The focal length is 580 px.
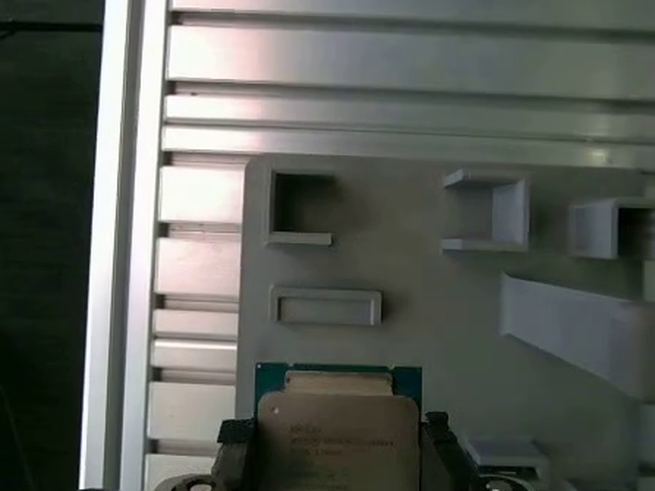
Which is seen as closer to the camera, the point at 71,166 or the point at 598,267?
the point at 598,267

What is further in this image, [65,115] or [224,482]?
[65,115]

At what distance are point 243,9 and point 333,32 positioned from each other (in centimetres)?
5.2

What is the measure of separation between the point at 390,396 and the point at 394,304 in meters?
0.16

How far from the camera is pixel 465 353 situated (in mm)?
319

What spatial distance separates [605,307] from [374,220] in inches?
5.46

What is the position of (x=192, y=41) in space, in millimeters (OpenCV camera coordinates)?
(-76, -115, 319)

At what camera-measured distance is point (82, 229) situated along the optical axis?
115.6 centimetres

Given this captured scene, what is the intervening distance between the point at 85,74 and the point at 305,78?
998mm

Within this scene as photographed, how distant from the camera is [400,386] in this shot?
170 millimetres

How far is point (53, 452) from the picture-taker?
3.816 ft

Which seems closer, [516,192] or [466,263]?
[516,192]

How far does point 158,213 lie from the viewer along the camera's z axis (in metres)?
0.32

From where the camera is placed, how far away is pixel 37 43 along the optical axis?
3.791ft

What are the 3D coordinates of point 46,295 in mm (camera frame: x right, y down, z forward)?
(-569, 101, 1156)

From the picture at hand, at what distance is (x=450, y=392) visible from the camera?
32.0cm

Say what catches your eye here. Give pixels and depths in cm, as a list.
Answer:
- grey tray [422, 295]: 31.8 cm
- cpu [334, 460]: 15.4 cm

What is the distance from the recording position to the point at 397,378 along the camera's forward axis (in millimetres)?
172
